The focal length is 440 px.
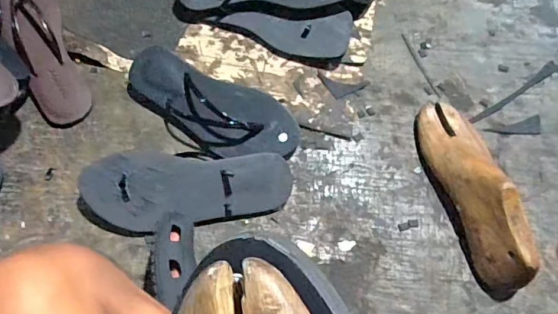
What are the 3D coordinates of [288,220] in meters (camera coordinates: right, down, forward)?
(0.011, 0.082, 0.568)

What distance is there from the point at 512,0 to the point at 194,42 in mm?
507

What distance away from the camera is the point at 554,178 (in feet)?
1.989

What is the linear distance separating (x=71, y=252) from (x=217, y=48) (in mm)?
398

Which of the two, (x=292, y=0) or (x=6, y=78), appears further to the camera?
(x=292, y=0)

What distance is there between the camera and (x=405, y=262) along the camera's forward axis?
1.832 feet

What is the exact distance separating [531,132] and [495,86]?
0.082 metres

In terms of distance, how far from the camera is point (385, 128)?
0.623 m

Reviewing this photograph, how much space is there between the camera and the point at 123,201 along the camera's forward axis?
531mm

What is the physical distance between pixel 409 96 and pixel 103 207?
44.6 centimetres

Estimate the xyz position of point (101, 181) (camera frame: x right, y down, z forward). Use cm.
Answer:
(-21.8, 3.0, 52.5)

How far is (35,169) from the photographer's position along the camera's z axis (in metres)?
0.583

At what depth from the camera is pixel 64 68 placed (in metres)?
0.622

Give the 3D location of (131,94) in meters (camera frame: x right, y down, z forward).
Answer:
(-0.216, -0.092, 0.625)

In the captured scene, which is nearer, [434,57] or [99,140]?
[99,140]

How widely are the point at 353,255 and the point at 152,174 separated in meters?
0.270

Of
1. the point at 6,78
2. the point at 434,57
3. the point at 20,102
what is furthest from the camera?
the point at 434,57

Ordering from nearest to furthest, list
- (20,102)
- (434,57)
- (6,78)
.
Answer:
(6,78), (20,102), (434,57)

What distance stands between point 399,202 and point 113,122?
0.411m

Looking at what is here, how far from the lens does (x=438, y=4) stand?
71.4cm

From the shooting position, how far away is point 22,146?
59.4 centimetres

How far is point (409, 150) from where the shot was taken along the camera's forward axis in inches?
24.21

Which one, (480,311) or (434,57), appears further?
(434,57)
